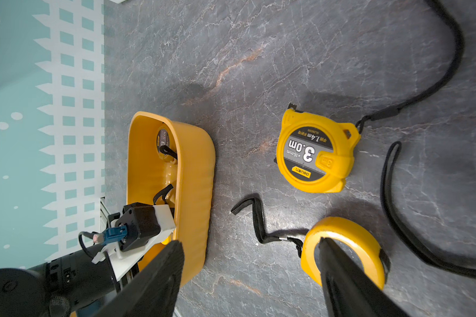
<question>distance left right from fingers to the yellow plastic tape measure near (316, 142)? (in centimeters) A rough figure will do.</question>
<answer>Maybe 5 centimeters to the right.</answer>
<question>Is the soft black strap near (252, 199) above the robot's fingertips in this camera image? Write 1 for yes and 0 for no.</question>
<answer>1.</answer>
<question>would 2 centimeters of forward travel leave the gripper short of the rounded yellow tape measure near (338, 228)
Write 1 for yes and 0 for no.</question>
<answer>1</answer>
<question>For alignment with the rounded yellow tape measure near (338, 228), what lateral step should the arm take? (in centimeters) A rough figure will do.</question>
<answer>Something like 7 centimeters to the right.</answer>
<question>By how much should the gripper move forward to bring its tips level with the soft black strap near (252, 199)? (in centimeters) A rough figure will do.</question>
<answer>Around 11 centimeters forward.</answer>
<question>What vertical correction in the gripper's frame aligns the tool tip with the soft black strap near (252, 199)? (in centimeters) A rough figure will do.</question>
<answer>You'd move 6 centimeters down.</answer>
